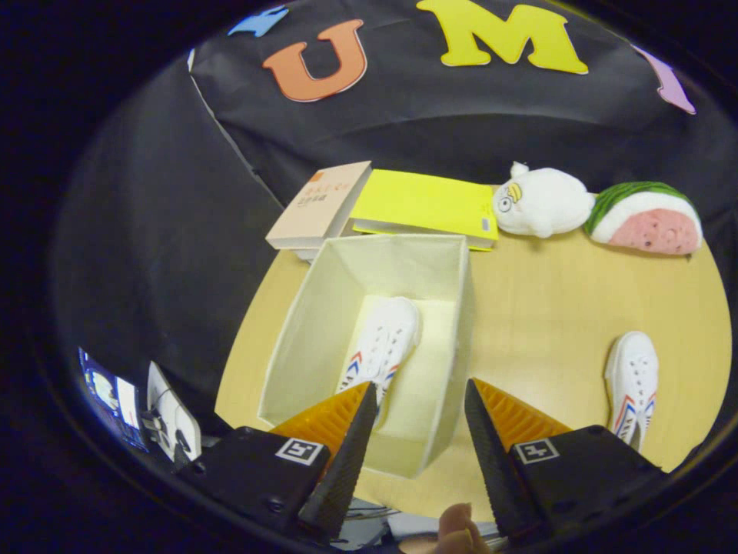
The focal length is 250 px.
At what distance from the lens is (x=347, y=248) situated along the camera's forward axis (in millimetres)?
334

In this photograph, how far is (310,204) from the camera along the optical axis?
1.646 feet

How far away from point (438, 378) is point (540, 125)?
2.132ft

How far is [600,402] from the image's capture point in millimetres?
180

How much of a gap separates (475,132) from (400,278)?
464 millimetres

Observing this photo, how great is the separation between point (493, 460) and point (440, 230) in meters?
0.384

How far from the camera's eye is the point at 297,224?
1.553ft

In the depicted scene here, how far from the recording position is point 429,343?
0.352m

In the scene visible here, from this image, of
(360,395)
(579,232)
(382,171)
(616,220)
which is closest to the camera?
(360,395)

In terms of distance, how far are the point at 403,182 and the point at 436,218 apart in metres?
0.127

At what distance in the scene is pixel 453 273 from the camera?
1.014 ft

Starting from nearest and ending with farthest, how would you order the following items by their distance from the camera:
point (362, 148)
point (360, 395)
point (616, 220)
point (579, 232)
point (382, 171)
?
point (360, 395) < point (616, 220) < point (579, 232) < point (382, 171) < point (362, 148)

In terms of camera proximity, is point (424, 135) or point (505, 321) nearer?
point (505, 321)

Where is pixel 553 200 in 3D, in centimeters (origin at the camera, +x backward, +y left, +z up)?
(-30.3, -29.3, 15.1)

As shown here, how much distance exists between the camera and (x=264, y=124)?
1.913 ft

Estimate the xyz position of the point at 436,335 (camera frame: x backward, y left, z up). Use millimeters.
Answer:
(-356, -99, -101)

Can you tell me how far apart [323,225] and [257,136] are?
567mm

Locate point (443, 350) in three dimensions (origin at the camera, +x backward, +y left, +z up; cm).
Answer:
(-33.7, -10.5, -12.4)

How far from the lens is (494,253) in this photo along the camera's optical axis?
403mm

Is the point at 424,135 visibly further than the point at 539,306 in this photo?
Yes

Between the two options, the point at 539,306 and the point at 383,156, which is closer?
the point at 539,306

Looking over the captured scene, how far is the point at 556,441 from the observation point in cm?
4.9

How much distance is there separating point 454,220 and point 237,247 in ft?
2.577
